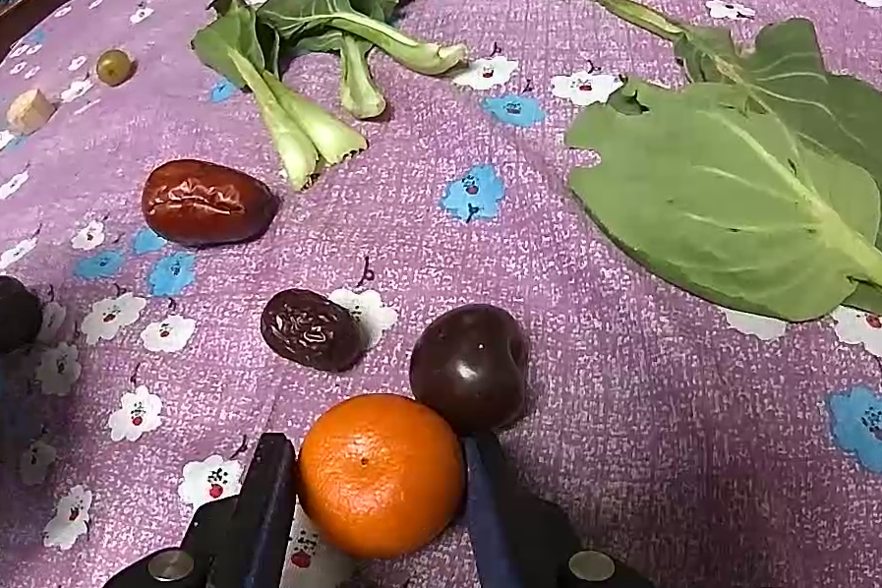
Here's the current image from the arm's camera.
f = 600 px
### If the orange mandarin at pixel 382,472 got shoved away from the red jujube, would it move to the right from the camera's view?
A. yes
B. no
A. yes

### If I tell someone standing where the camera is to look left of the orange mandarin at pixel 382,472 to find the red jujube, is that correct advice?
A. yes
B. no
A. yes

### To list the small green fruit at pixel 114,67 ahead of the wrinkled dark date when naming things across the image from one edge to the other, which edge, left or right, do you begin at?
A. right
B. left
B. left

### Reading the photo row by row from the top, which of the small green fruit at pixel 114,67 or the red jujube would you reach first?
A. the red jujube
B. the small green fruit
B. the small green fruit

### Which side of the small green fruit at pixel 114,67, right or left from the camera's view, is farther from the wrinkled dark date for a hand to reach in?
A. right
B. left
B. left

